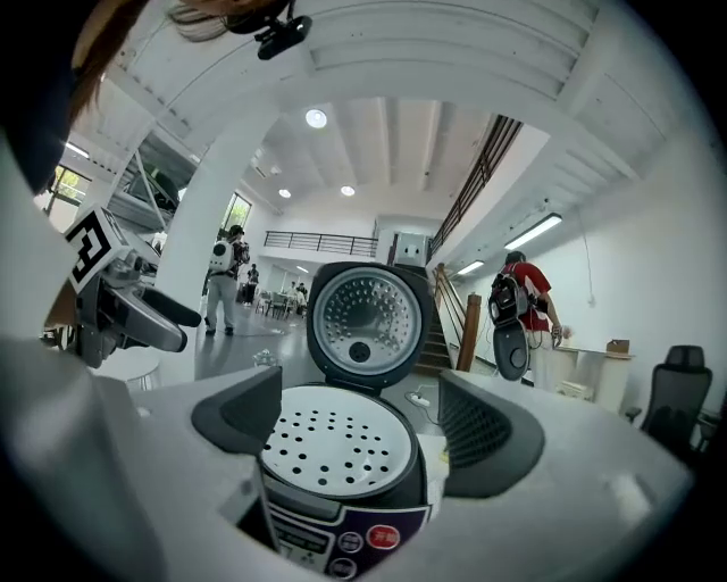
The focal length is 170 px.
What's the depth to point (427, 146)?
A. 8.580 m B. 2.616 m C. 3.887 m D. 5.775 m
C
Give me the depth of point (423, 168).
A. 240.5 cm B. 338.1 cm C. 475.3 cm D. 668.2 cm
C
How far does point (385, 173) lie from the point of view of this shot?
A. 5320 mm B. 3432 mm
A
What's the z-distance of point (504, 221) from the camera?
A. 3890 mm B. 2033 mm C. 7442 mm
B
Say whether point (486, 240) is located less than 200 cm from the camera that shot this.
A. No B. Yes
A
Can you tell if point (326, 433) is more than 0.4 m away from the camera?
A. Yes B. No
B
